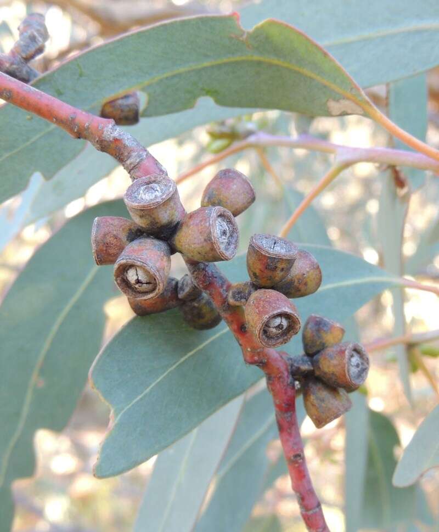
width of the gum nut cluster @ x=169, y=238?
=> It's about 2.1 centimeters across.
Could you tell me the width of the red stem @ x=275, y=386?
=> Looks like 0.4 centimeters.
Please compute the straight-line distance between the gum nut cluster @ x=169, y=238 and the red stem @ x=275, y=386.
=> roughly 2.6 centimeters
